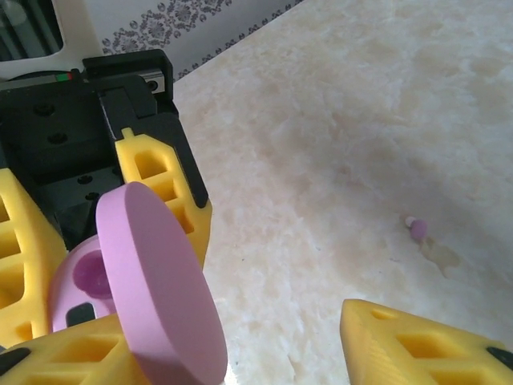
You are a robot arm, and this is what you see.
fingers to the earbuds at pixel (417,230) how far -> 31.0 cm.
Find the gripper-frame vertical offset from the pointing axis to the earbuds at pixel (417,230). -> Down by 11.4 cm.
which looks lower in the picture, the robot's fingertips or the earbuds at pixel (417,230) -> The robot's fingertips.
